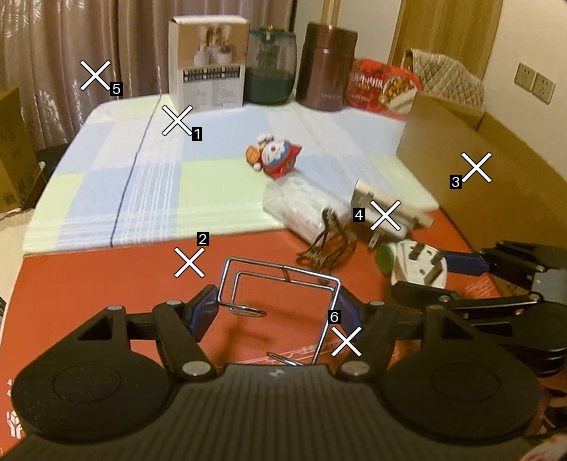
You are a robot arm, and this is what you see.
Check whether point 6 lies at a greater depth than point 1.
Nope
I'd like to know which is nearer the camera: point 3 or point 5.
Point 3
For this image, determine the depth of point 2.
247 millimeters
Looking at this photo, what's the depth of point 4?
258 millimeters
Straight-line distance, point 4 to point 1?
391 millimeters
